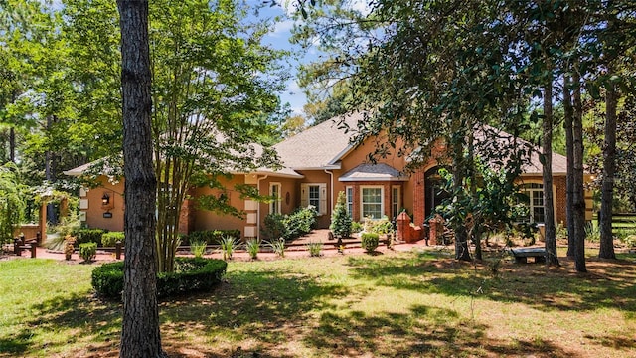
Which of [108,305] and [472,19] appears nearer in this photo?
[472,19]

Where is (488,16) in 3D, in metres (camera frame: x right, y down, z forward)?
(1.99, -1.90, 4.54)

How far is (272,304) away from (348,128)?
4.23 meters

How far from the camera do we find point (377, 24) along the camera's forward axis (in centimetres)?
837

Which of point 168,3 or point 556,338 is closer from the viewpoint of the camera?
point 556,338

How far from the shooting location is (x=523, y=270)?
10992mm

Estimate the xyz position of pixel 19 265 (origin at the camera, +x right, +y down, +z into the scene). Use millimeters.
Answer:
(-9849, 2835, 12812)

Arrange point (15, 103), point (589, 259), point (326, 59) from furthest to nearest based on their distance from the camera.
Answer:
point (589, 259) > point (326, 59) > point (15, 103)

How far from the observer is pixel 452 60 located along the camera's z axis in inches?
197

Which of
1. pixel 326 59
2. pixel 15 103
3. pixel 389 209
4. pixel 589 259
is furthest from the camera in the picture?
pixel 389 209

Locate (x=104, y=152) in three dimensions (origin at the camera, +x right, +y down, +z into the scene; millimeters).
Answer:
(-4814, -595, 8773)

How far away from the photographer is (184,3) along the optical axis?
26.7ft

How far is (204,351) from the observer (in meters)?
5.55

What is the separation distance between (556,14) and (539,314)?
220 inches

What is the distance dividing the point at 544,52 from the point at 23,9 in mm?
22786

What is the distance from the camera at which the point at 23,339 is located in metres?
6.40

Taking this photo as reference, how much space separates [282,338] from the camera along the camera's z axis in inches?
239

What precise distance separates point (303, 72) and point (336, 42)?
226cm

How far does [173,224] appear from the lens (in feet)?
32.6

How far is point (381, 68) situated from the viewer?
5.58 meters

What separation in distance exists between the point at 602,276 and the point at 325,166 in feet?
43.3

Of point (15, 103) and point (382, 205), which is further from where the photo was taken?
point (382, 205)

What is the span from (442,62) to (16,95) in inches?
1140
